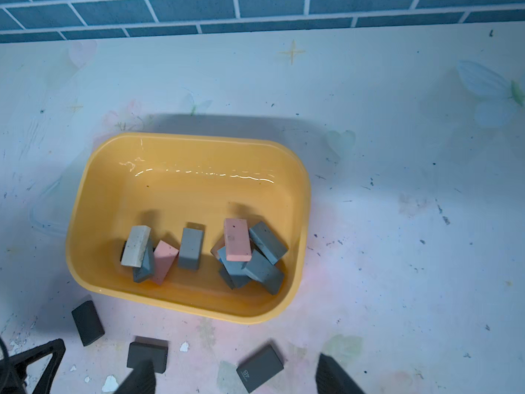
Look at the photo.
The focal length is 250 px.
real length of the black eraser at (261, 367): 1.8 in
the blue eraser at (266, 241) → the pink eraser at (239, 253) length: 1.5 in
